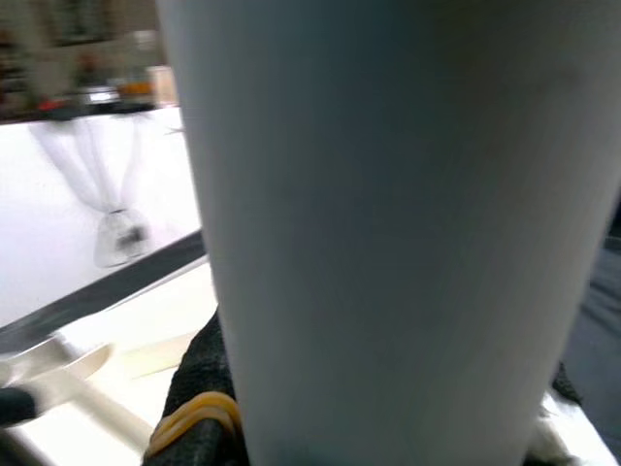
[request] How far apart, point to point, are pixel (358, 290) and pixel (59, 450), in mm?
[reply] Just about 291 millimeters.
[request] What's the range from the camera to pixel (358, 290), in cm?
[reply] Maybe 5 centimeters.
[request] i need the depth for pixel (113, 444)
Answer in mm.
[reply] Approximately 252 millimeters.
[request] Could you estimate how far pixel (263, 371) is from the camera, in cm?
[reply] Roughly 6 centimeters.
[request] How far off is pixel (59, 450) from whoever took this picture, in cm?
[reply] Somewhere near 25 centimeters.
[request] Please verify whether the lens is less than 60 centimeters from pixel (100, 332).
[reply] Yes
